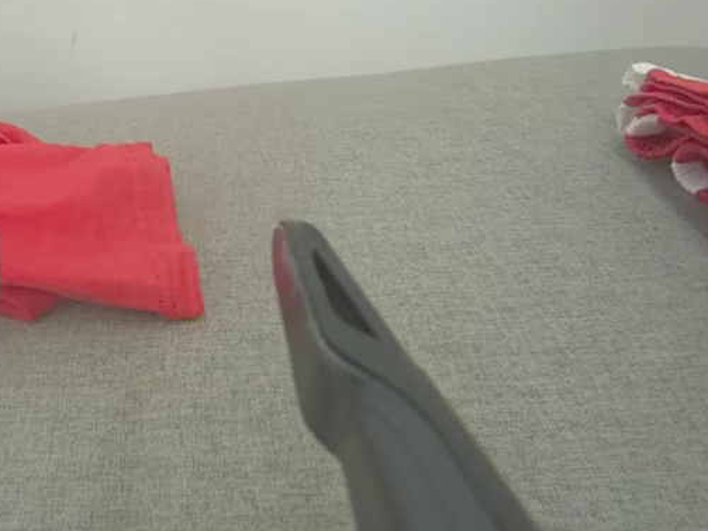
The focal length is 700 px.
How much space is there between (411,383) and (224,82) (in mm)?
569

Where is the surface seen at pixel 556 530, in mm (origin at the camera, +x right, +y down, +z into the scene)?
(51, 69, 203)

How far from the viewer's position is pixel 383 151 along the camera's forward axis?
356 millimetres

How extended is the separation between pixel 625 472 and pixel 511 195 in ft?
0.450

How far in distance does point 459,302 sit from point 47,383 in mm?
148

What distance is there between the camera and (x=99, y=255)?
236mm

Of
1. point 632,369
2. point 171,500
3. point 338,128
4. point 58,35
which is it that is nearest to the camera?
point 171,500

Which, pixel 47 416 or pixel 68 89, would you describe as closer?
pixel 47 416

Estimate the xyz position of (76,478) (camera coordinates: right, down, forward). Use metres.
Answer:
(-0.080, 0.064, 0.195)

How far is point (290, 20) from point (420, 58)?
12.0cm

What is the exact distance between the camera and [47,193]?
23.8 centimetres

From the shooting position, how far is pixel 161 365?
0.229 m

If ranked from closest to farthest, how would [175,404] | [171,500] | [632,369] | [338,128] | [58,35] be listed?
[171,500] < [175,404] < [632,369] < [338,128] < [58,35]

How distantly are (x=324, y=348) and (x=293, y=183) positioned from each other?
0.794 ft

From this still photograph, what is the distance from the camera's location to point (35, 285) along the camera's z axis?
0.709ft

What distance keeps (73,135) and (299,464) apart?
26.2cm

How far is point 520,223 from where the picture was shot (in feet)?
1.008

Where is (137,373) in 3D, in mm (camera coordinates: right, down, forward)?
(-72, 37, 226)

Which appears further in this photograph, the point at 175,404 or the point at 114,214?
the point at 114,214

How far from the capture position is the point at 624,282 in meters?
0.280

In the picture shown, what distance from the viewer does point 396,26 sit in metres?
0.616

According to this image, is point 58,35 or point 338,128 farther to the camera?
point 58,35

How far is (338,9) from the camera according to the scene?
0.598 m
